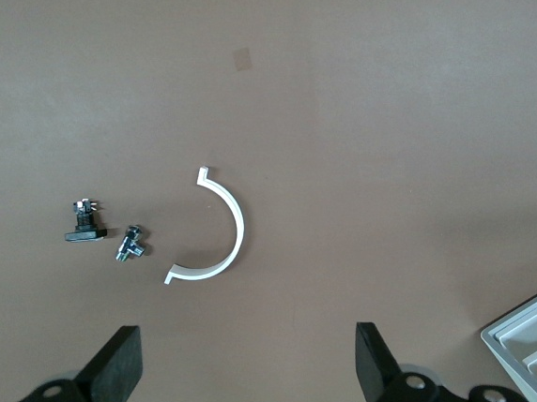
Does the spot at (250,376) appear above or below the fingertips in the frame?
In the frame, the spot at (250,376) is below the fingertips.
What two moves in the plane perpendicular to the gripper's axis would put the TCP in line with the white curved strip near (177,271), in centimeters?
The alignment correction needed for the white curved strip near (177,271) in gripper coordinates is 14.0 centimeters to the left and 9.3 centimeters down.
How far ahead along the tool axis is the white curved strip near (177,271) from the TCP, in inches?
The white curved strip near (177,271) is 15.8 inches ahead.
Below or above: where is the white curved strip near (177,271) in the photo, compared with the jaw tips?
In the photo, the white curved strip near (177,271) is above the jaw tips.
